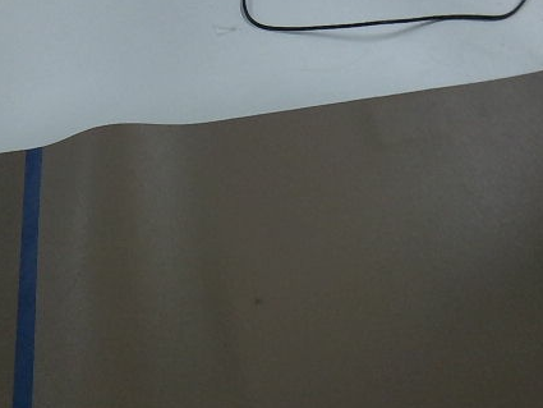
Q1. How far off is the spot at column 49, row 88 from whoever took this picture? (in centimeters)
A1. 51.2

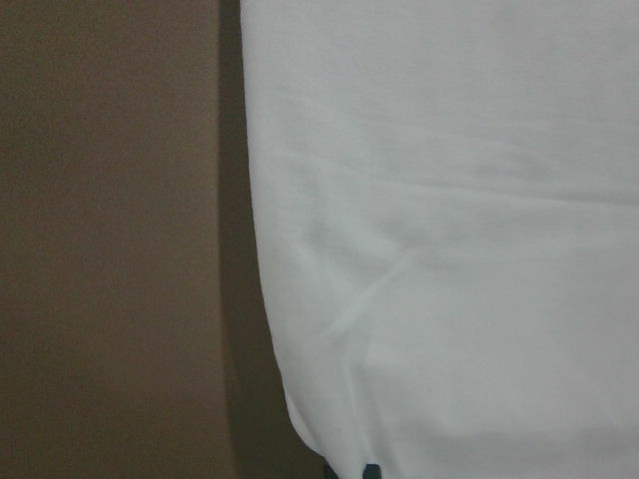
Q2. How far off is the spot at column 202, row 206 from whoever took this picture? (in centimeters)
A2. 17.3

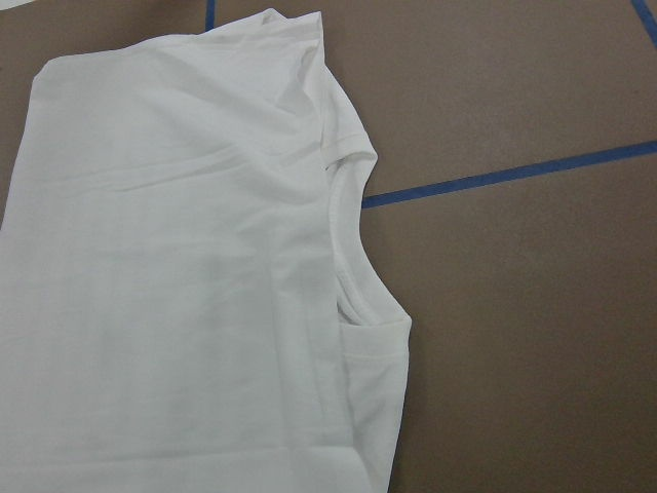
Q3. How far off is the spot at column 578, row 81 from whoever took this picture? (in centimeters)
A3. 38.4

